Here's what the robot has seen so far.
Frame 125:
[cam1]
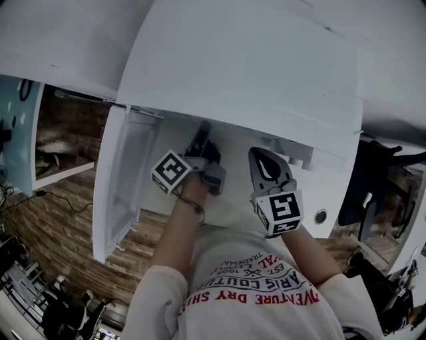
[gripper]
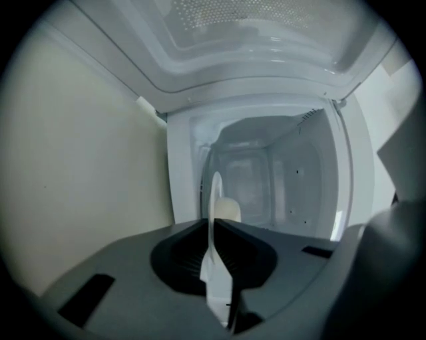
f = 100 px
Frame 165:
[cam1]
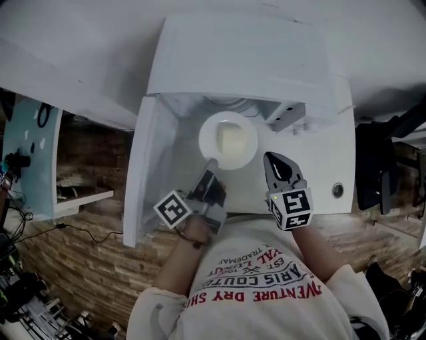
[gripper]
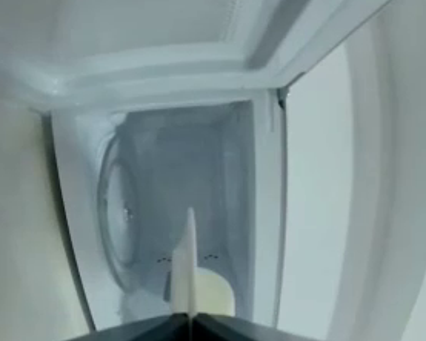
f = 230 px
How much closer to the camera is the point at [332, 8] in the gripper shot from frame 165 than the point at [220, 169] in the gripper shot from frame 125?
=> 8.7 inches.
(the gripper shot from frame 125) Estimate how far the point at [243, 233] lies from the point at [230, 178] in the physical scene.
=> 10.3 inches.
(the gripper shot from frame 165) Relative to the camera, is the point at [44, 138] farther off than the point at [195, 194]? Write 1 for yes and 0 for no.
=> 0
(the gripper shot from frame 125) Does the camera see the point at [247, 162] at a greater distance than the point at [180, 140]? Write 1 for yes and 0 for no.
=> 1
